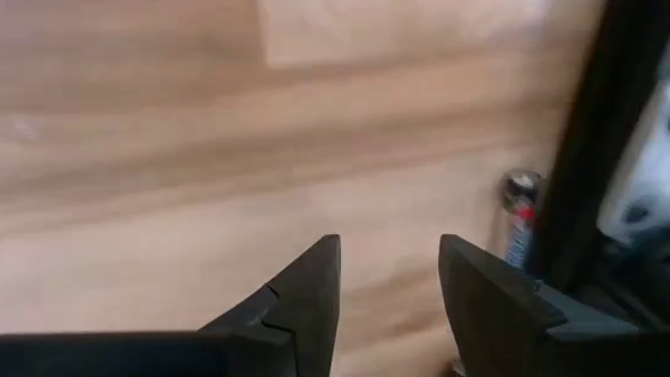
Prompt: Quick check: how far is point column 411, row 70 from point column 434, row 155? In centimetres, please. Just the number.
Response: 2.8

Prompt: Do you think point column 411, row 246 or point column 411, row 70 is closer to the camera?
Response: point column 411, row 70

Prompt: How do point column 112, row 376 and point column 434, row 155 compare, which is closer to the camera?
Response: point column 112, row 376

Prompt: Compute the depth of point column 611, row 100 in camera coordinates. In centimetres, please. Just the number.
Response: 10.2

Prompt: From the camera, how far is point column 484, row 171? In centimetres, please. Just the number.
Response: 12.0

